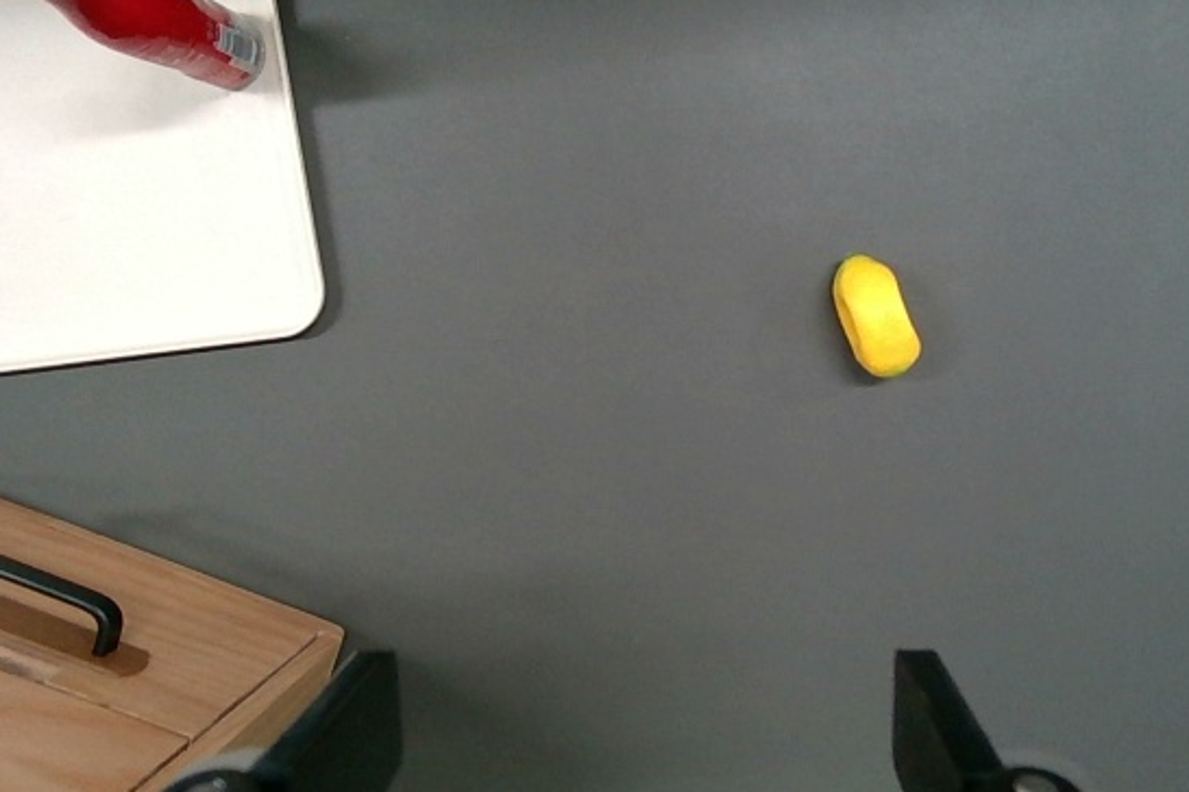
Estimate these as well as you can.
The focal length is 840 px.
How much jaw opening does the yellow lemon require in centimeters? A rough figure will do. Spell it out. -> four centimetres
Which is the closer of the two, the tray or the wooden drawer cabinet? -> the wooden drawer cabinet
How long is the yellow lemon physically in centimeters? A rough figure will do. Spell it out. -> nine centimetres
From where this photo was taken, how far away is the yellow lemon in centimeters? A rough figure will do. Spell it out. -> fifty-five centimetres
